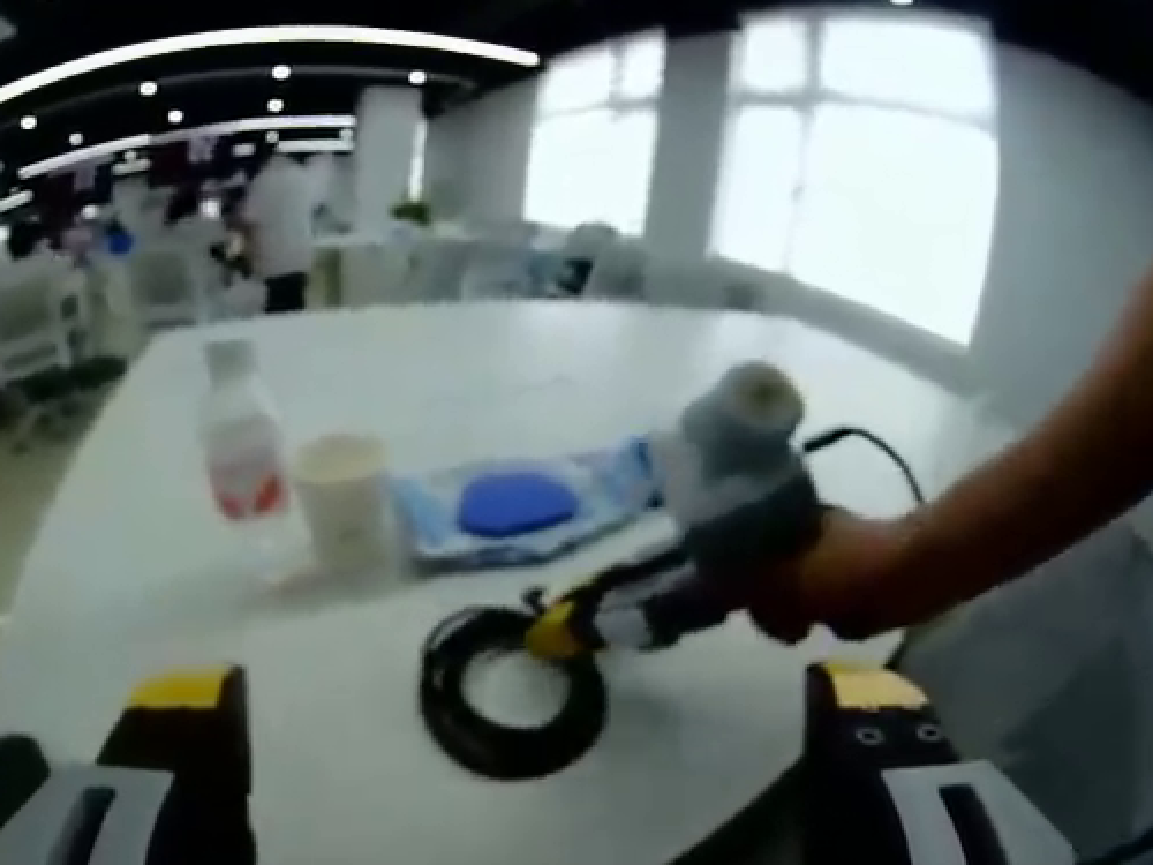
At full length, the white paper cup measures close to 9.5 cm.
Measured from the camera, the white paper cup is 30.1 cm away.
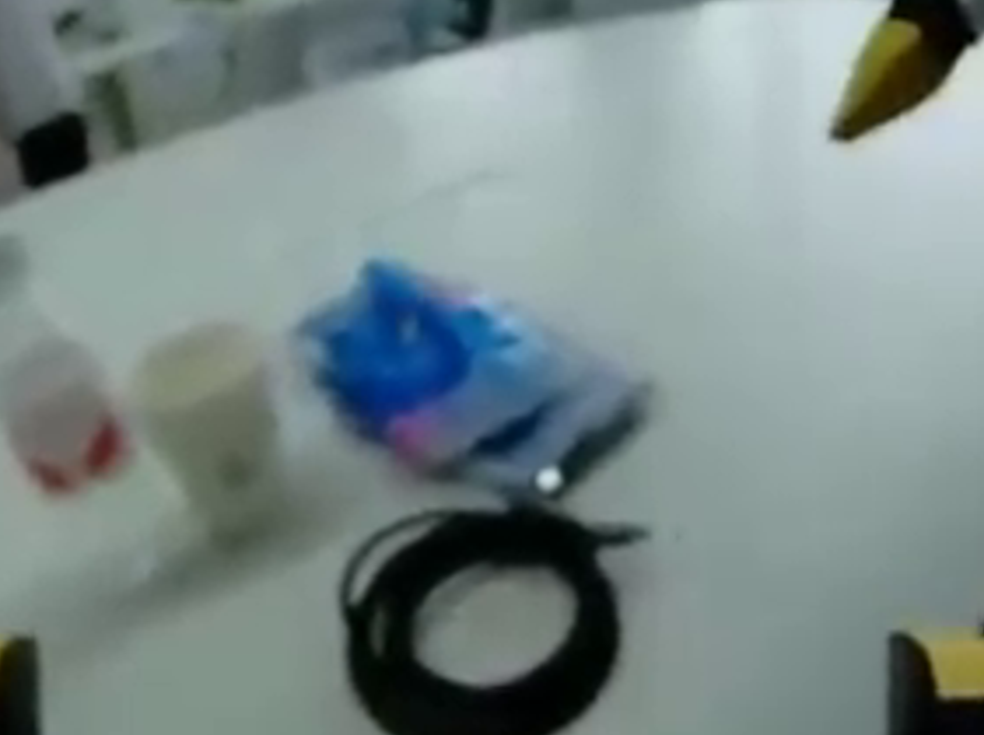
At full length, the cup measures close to 10.1 cm.
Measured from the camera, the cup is 29.8 cm away.
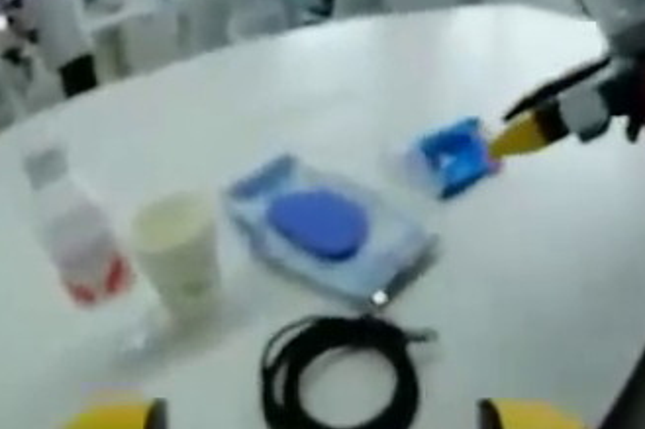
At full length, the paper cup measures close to 9.6 cm.
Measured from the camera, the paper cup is 28.9 cm away.
